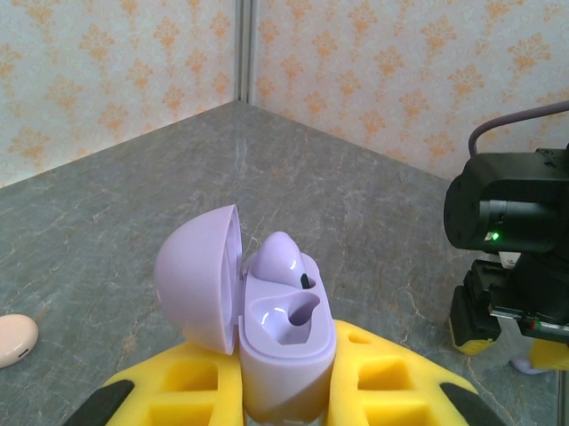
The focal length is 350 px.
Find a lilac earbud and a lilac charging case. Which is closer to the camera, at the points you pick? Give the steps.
Lilac earbud: at (277, 262), depth ≈ 8.6 cm
Lilac charging case: at (218, 299), depth ≈ 6.2 cm
Comparison: 6.2 < 8.6
Closer: lilac charging case
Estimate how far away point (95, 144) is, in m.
0.62
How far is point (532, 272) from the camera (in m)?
0.28
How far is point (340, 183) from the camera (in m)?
0.60
